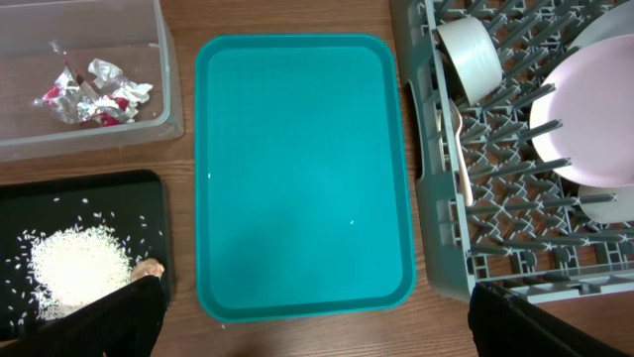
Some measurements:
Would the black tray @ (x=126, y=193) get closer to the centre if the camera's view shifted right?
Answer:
no
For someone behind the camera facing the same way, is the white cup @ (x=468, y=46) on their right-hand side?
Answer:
yes
